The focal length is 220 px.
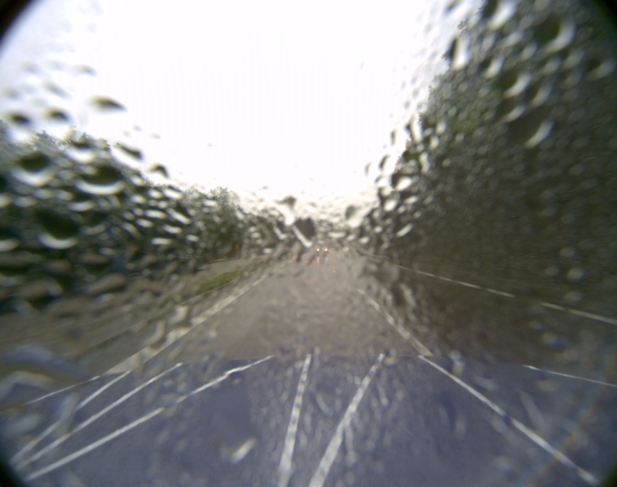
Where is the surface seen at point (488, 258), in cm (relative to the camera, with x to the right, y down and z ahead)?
(743, 53, 900)

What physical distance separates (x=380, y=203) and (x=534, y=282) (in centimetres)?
3097

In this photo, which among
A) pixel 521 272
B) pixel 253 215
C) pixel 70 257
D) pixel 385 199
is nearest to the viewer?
pixel 521 272

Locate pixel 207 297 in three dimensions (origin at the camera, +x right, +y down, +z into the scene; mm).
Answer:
(-3171, 1583, 6696)

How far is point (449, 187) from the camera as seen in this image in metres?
13.6

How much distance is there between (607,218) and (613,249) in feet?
2.73

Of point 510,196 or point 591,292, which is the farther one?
point 510,196

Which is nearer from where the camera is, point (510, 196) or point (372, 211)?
point (510, 196)

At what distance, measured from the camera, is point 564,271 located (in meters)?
6.16

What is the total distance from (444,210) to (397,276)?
5993 millimetres

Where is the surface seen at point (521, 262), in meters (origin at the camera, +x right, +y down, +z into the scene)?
(7.33, 0.59, 7.50)

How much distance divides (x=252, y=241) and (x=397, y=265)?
37.9 metres

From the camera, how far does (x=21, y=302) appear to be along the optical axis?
5.79m

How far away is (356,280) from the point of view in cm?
961

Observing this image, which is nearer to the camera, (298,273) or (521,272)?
(521,272)

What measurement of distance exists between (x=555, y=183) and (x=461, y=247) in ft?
14.0

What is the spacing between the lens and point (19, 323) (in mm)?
5413

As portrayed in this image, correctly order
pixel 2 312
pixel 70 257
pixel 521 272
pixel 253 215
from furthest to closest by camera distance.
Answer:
pixel 253 215, pixel 70 257, pixel 521 272, pixel 2 312

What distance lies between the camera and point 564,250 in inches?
248

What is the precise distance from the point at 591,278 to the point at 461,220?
628cm

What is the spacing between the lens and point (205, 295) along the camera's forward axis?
6760 mm

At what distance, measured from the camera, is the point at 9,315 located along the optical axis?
594cm

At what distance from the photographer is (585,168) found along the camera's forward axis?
20.7 ft
